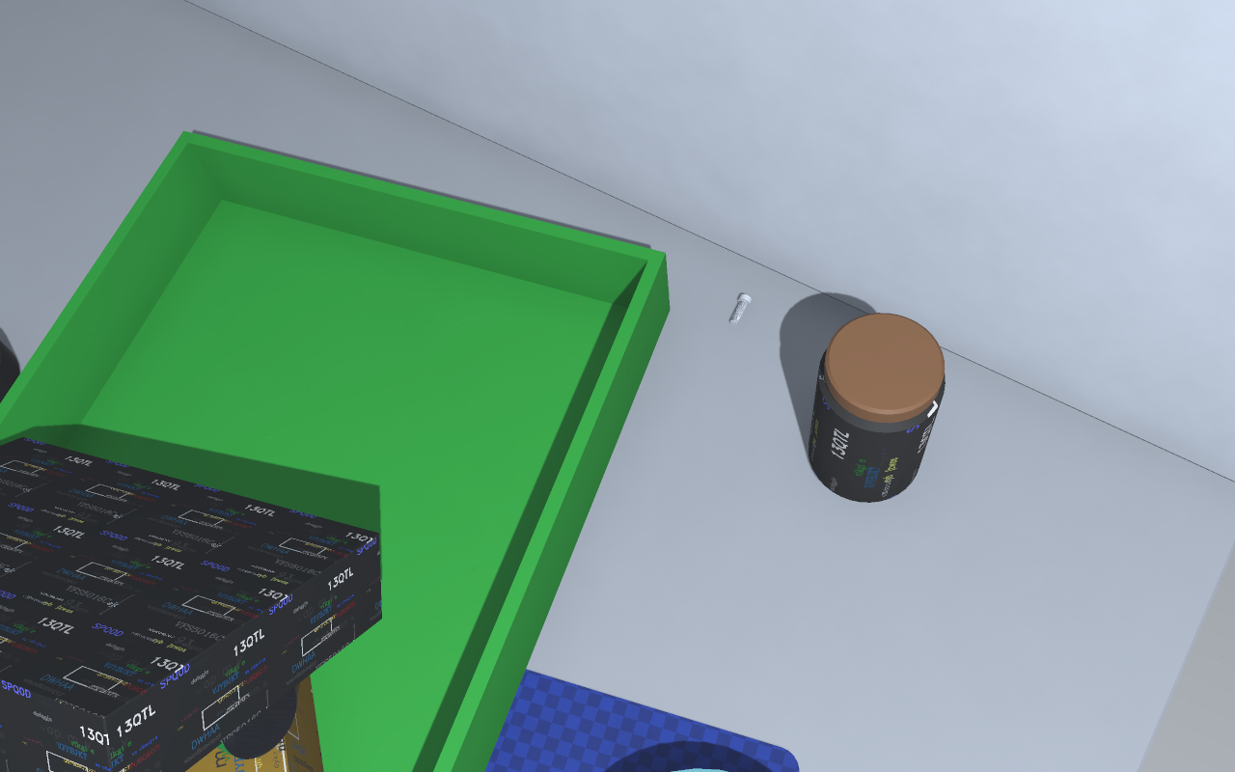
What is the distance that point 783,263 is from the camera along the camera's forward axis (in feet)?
2.994

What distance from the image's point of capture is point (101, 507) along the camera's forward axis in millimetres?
712

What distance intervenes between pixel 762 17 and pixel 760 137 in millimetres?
106

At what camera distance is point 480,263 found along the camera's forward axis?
936mm

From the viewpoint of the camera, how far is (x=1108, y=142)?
2.106 feet

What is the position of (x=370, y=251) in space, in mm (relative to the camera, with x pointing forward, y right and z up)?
(959, -198, 108)

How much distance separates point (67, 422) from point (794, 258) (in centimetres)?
55.4

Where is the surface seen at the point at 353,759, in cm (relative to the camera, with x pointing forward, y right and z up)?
(76.5, -16.8, -23.8)

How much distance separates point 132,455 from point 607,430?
1.170 ft

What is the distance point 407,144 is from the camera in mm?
1016

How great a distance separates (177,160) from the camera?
36.52 inches

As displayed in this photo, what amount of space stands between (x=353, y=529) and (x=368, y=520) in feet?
0.493

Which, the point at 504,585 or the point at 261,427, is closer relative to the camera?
the point at 504,585

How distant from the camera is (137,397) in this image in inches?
35.83

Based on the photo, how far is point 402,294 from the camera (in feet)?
3.072

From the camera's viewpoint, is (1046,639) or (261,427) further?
(261,427)

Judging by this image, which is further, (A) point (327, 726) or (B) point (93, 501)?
(A) point (327, 726)
